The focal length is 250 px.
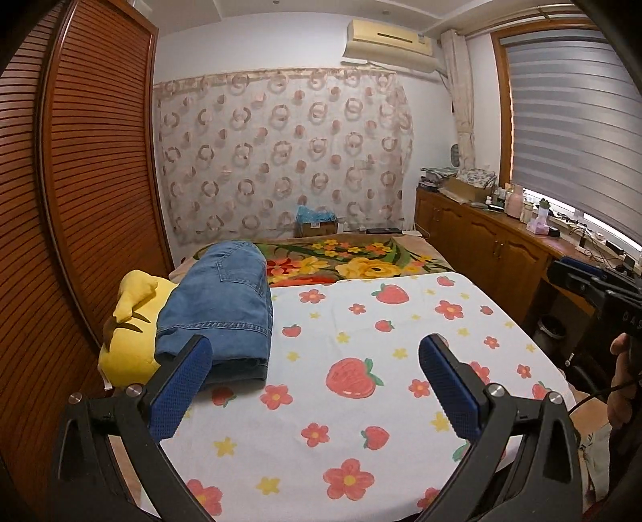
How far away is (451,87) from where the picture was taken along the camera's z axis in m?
1.549

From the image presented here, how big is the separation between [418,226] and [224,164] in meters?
1.794

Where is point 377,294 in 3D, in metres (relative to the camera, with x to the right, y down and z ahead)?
(0.128, 0.051, 0.506)

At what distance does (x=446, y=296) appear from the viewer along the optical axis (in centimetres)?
48.8

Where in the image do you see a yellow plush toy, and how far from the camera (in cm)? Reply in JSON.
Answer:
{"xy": [129, 321], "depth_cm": 46.8}

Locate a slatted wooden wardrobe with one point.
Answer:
[80, 201]

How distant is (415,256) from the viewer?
48.59 inches

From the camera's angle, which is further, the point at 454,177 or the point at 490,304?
the point at 454,177

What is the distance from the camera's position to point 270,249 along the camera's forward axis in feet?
4.362

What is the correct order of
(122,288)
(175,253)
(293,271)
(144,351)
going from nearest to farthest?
(144,351), (122,288), (293,271), (175,253)

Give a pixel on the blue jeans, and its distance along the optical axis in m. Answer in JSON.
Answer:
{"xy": [219, 305], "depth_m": 0.338}

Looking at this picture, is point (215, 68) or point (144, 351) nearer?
point (144, 351)

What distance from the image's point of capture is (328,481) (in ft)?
0.622

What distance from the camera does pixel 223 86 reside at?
1472mm

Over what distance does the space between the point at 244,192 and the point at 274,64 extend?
44.63 inches

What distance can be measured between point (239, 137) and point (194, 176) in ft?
1.604

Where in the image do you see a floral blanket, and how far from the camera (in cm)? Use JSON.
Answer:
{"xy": [361, 261], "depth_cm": 119.4}

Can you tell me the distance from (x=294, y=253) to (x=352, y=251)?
306 millimetres

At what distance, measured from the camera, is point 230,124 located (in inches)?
64.52

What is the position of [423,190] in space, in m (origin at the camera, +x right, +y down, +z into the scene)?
(0.974, -0.720, 2.008)

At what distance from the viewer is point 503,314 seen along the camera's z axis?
416 mm
